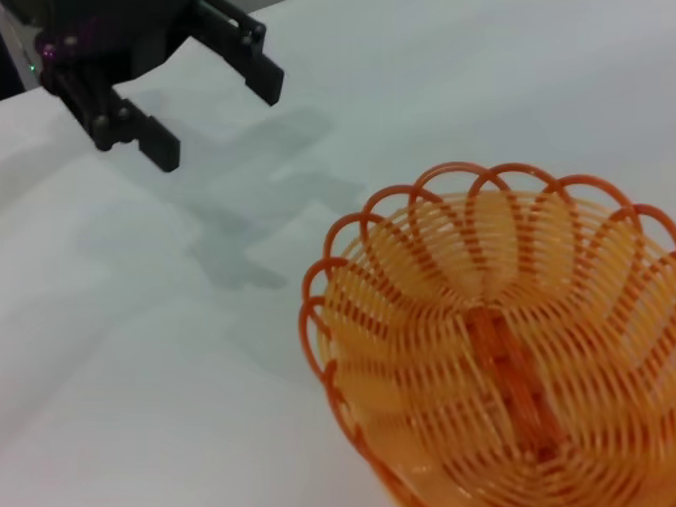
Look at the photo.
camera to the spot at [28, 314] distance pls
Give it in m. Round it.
That's 0.42 metres.
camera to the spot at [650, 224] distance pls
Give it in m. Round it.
That's 0.36 metres.
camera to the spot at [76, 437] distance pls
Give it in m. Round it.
That's 0.34 metres.
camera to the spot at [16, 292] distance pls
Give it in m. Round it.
That's 0.44 metres.
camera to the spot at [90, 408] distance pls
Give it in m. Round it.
That's 0.36 metres.
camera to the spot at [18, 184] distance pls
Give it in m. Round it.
That's 0.55 metres.
